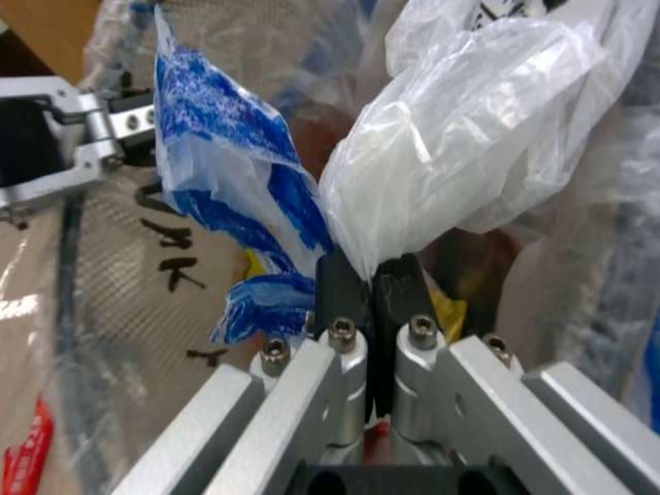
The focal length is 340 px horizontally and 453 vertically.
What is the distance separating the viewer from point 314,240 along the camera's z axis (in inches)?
5.11

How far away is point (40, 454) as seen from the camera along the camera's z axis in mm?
669

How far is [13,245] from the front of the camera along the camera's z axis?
93.9cm

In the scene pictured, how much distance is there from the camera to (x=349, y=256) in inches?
4.57

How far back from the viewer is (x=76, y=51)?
38.50 inches
